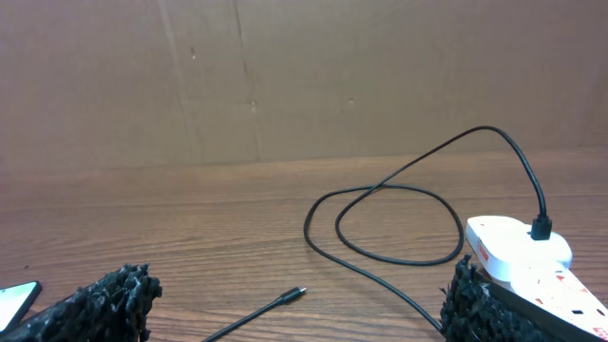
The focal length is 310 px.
Question: How far does the hand have to reach forward to get level with the phone? [centimetres]
Answer: 18.7cm

Question: From the wrist cam's point of view, where is the phone relative to the gripper's aim, horizontally and vertically? [centimetres]
Answer: 32.9cm left, 20.8cm down

Question: If we only count the gripper's forward direction, how far is the connector at (541, 223) from the fingertips? [centimetres]
Answer: 16.4cm

